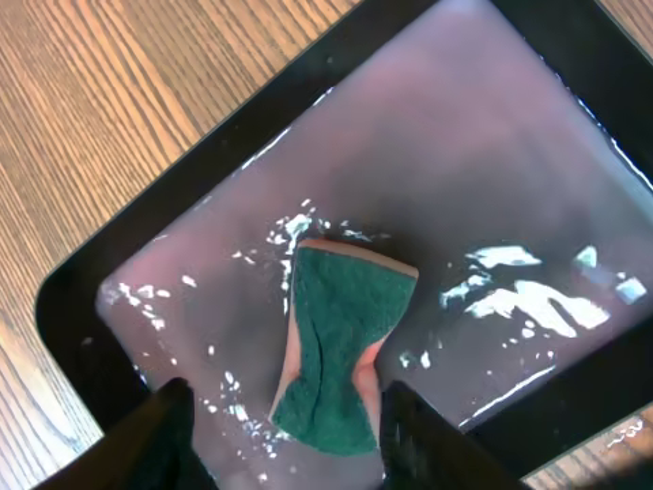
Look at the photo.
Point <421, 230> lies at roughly 0.218 m from the camera.
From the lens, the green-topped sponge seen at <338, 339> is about 0.196 m away.
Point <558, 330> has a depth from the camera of 0.212 m.
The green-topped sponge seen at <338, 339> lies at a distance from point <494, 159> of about 0.111 m.
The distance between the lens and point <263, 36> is 0.228 m.
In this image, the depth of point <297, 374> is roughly 0.202 m.
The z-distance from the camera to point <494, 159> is 0.214 m.
